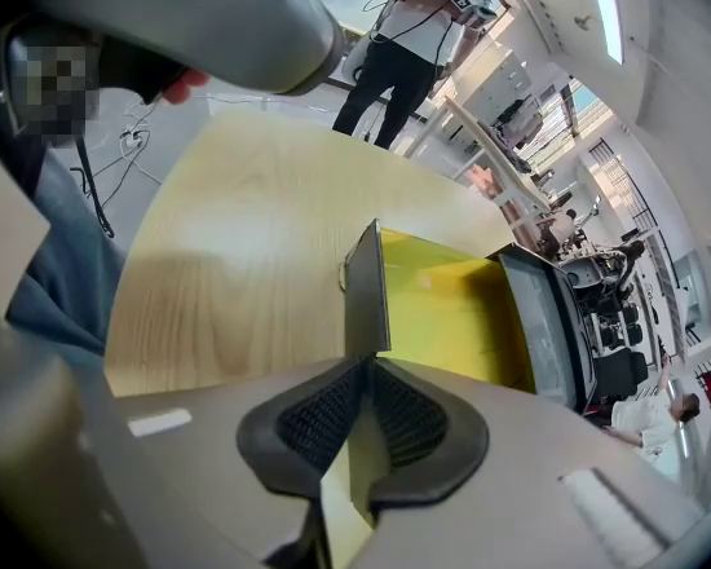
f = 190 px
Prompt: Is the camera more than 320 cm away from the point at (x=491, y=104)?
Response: Yes.

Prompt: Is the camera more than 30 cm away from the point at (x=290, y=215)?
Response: Yes.

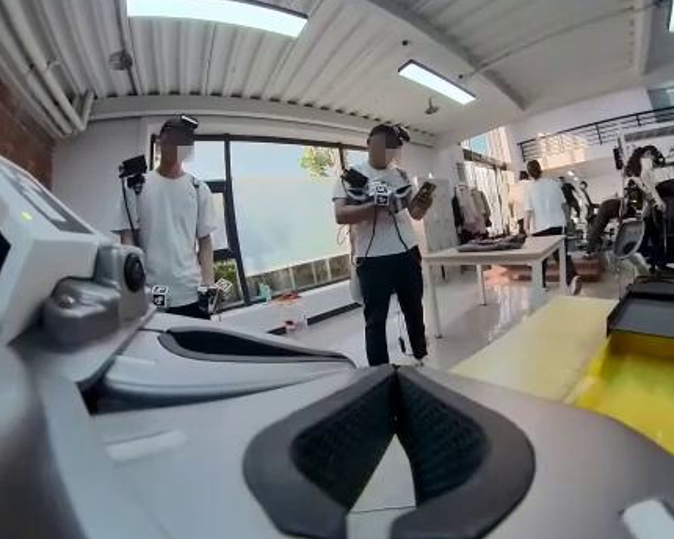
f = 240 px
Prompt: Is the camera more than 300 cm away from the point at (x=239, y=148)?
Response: Yes.

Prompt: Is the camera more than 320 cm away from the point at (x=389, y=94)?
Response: Yes.

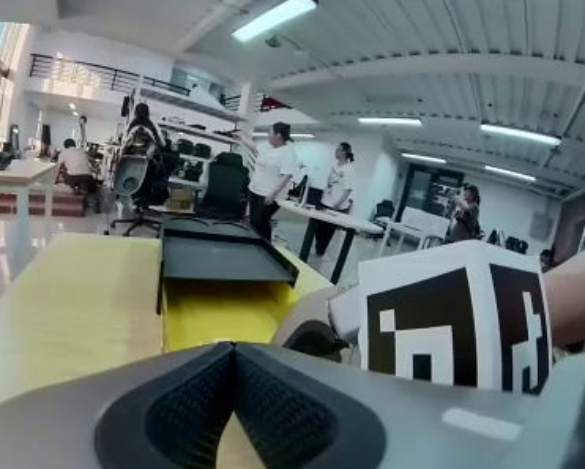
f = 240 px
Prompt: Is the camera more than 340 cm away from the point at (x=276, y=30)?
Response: Yes.

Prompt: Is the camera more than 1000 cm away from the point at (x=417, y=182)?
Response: Yes.

